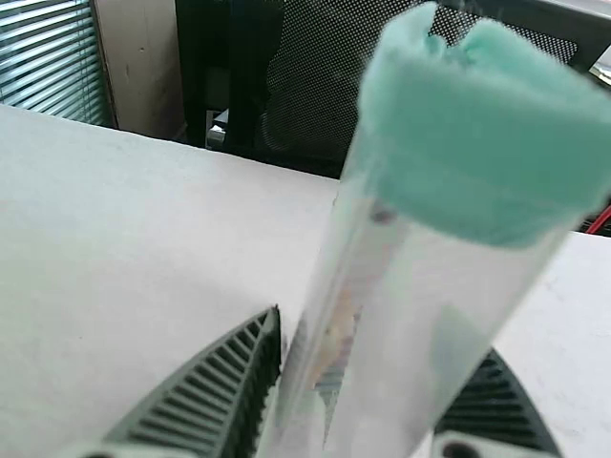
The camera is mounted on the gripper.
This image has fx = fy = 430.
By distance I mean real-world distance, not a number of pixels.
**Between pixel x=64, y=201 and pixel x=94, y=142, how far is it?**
About 9.9 cm.

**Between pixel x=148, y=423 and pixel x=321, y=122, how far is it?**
About 58.2 cm.

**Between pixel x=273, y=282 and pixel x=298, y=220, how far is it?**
About 8.7 cm.

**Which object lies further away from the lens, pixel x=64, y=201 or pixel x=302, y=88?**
Pixel x=302, y=88.

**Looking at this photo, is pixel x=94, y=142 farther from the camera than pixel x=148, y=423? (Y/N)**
Y.

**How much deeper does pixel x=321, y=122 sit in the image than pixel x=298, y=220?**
About 23.6 cm.

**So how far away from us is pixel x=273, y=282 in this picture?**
About 32.5 cm.

